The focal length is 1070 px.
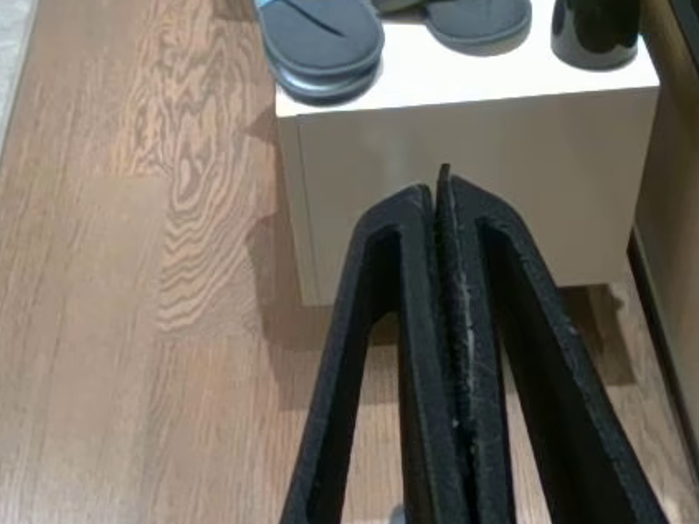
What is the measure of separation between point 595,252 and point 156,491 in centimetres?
57.3

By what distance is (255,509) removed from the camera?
47.41 inches

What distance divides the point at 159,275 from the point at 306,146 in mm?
450

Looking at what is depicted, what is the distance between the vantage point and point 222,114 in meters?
1.66

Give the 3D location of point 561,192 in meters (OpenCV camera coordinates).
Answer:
(0.224, -0.077, 1.151)

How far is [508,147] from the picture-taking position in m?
1.10

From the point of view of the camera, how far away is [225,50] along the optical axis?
1770 millimetres

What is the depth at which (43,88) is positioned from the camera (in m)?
1.72

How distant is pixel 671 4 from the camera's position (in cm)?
113.2

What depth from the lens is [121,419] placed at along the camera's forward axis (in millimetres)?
1294

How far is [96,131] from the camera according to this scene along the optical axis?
5.410 feet

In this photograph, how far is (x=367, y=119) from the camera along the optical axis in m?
1.05

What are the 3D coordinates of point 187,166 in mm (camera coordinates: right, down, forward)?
(-244, -146, 1588)

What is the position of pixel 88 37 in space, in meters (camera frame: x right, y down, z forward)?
(-0.446, -0.384, 1.806)
